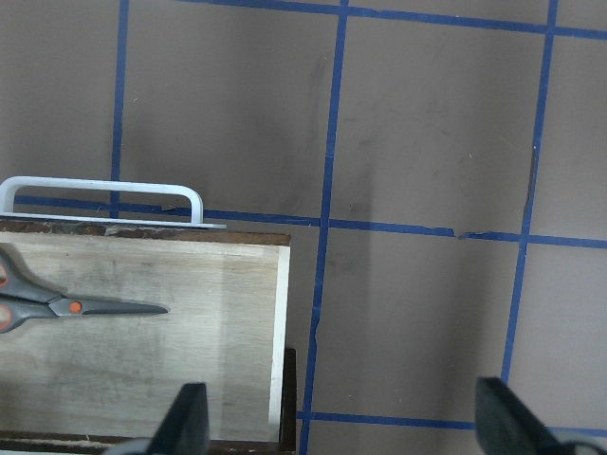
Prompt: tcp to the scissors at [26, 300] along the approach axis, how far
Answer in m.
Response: 0.231 m

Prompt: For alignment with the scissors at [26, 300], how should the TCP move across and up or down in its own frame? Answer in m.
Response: left 0.263 m and down 0.029 m

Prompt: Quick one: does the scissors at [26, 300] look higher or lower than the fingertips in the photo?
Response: higher

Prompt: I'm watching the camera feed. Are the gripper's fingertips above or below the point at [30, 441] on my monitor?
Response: above

